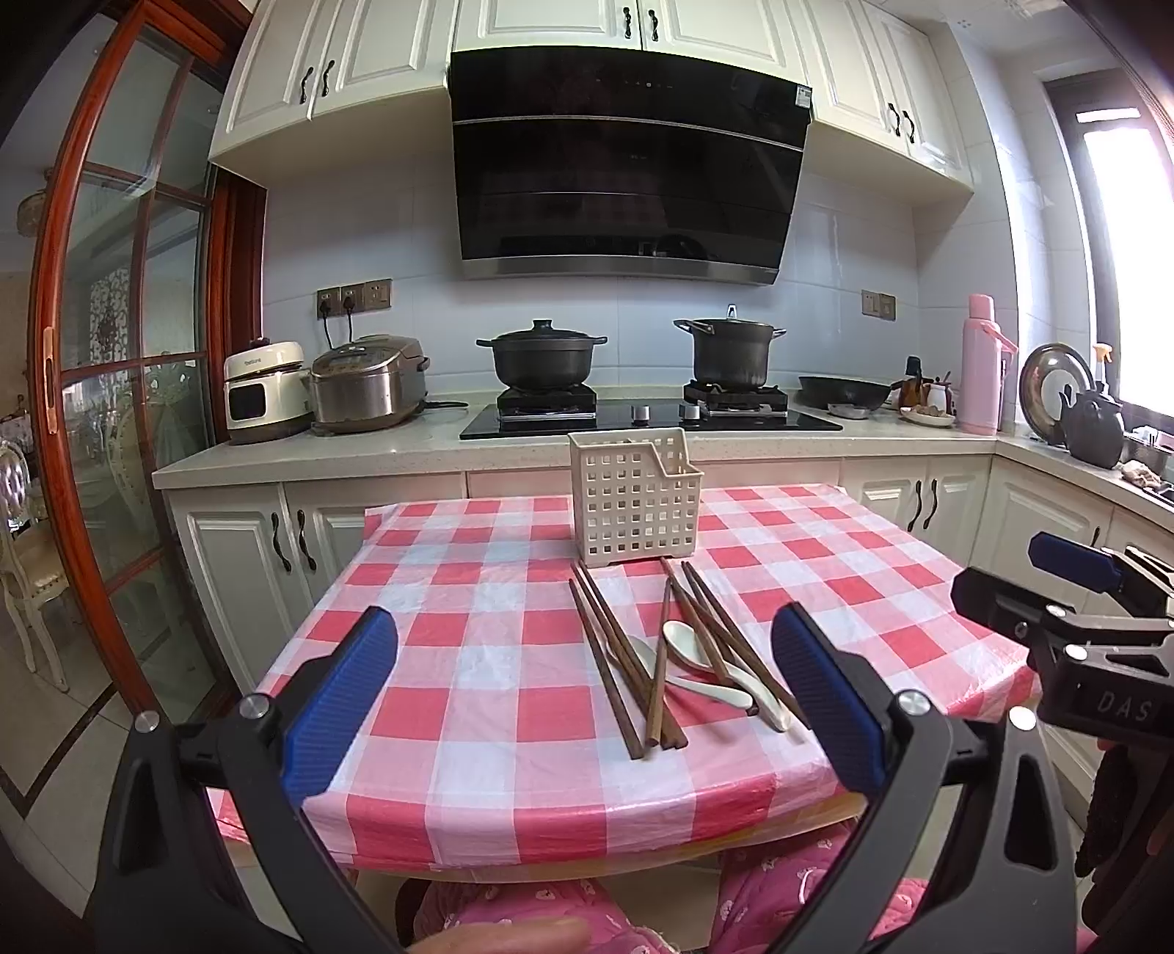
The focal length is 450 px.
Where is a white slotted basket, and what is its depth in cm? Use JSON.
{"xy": [633, 488], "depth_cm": 51.2}
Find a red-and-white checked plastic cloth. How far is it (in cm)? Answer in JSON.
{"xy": [486, 753], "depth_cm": 26.8}
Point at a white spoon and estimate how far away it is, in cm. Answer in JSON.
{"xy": [679, 634], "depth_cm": 37.4}
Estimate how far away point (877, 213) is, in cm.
121.5
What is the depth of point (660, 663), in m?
0.338
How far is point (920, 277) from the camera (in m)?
1.277
